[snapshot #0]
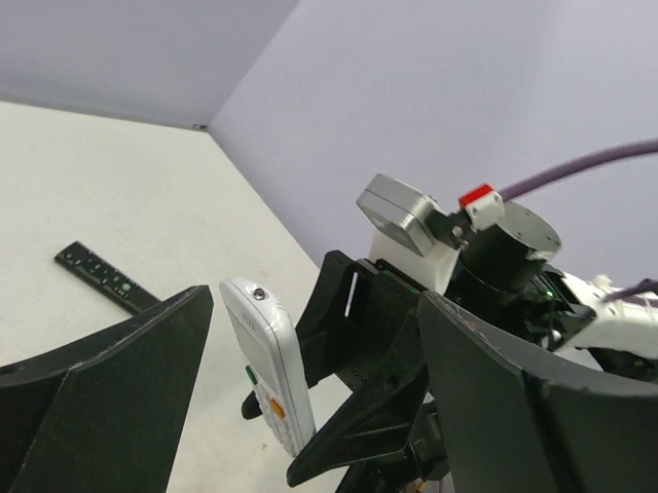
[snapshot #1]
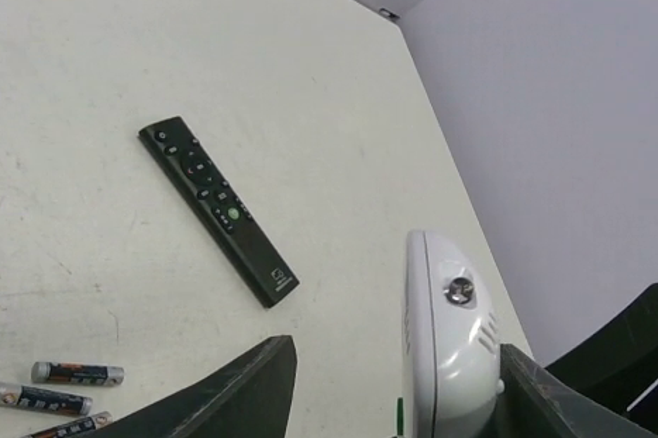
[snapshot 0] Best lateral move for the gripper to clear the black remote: right.
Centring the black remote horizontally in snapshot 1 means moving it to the right.
